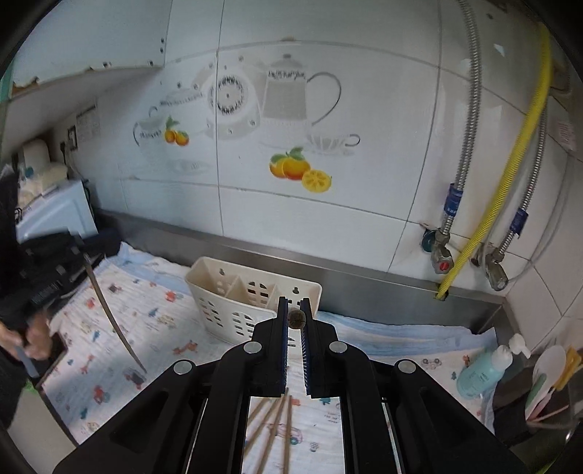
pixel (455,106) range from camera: 202 mm
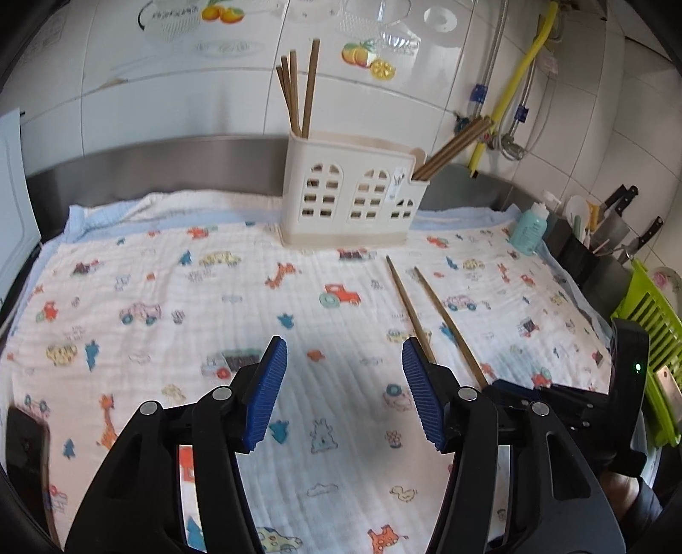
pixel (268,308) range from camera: 252 mm
